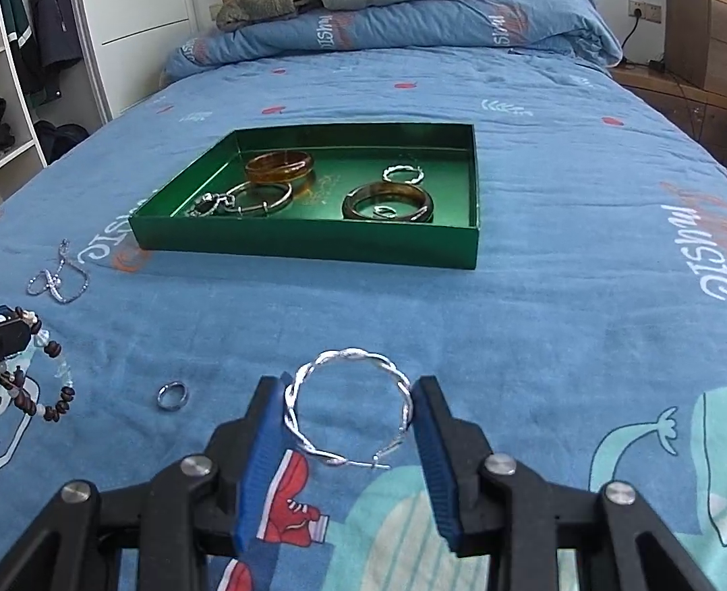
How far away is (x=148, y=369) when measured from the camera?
0.787 ft

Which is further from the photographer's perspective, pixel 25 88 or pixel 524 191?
pixel 25 88

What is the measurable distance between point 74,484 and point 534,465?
0.181m

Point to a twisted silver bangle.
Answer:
(347,410)

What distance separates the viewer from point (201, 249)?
32.7 centimetres

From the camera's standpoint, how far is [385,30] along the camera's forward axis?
106.9 cm

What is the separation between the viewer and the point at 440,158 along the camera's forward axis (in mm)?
424

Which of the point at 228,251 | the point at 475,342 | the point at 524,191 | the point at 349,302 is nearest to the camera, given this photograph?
the point at 475,342

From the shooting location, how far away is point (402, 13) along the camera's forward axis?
104.7cm

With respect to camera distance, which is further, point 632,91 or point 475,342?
point 632,91

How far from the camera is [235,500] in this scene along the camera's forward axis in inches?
2.81

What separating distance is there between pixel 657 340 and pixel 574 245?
0.108 metres

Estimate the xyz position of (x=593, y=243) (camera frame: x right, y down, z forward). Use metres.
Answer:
(0.183, -0.040, 0.291)

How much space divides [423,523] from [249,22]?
147.5 cm

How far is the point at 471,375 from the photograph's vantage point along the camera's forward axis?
21.6 centimetres

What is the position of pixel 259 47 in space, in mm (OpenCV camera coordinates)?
(-343, -824, 1172)

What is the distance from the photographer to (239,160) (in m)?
0.478

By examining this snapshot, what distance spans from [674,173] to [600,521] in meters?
0.495
